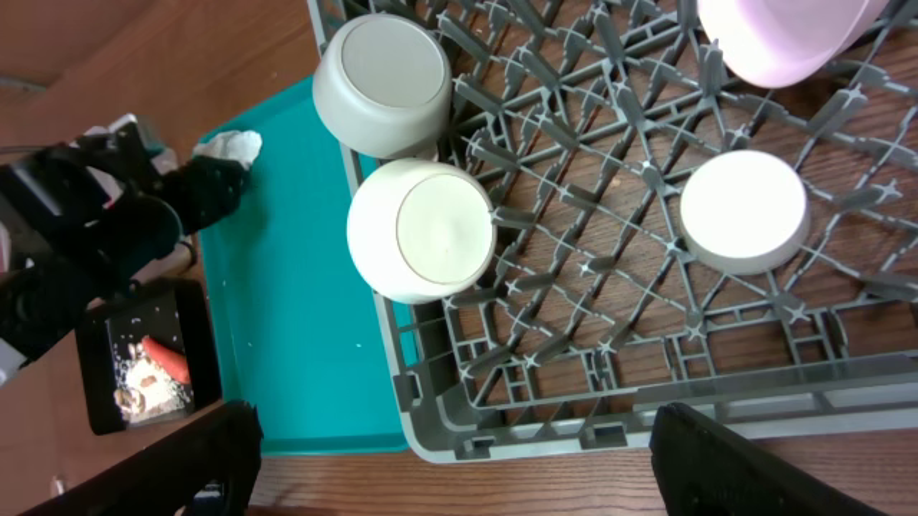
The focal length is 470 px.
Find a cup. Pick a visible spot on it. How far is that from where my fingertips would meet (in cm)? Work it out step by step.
Where the fingertips would meet: pixel (453, 426), depth ≈ 9.5 cm
Cup: pixel (742, 209), depth ≈ 24.2 cm
Ahead = object depth − fingertip depth = 24.2 − 9.5 = 14.7 cm
Right of the fingertips ≈ 15.1 cm
Down from the fingertips ≈ -5.9 cm
Straight-line distance = √(ahead² + right² + down²) = √(14.7² + 15.1² + (-5.9)²) = 21.9 cm
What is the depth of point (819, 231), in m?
0.31
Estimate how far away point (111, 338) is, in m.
0.74
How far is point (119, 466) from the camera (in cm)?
6.5
